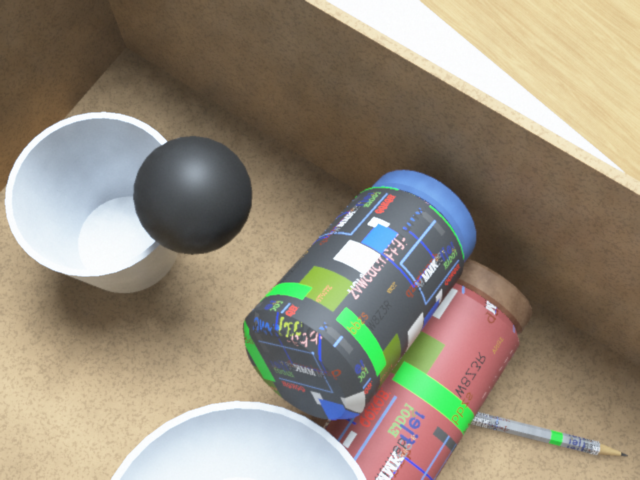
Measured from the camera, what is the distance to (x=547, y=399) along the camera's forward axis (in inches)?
18.65

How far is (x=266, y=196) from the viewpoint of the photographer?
512mm

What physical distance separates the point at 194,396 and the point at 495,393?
173 mm

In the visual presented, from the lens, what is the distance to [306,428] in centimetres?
38.4

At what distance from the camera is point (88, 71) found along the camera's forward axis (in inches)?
20.53

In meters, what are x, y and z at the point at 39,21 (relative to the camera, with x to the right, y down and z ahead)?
(-0.153, -0.119, 0.450)

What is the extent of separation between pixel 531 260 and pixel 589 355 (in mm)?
79

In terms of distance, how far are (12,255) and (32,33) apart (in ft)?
0.440

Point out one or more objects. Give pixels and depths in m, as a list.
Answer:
- ball (192,195): 0.368 m
- jar (438,381): 0.406 m

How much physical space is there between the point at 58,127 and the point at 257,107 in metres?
0.120

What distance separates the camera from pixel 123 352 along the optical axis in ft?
1.572

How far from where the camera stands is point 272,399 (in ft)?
1.547

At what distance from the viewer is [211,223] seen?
0.374 meters

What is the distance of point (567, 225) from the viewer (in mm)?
392

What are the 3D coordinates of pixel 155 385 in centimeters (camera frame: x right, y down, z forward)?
(-9.5, 8.4, 47.3)

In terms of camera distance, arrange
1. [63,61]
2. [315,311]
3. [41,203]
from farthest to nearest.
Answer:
[63,61] → [41,203] → [315,311]

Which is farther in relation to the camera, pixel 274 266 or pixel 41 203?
pixel 274 266

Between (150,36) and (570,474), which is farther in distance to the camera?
(150,36)
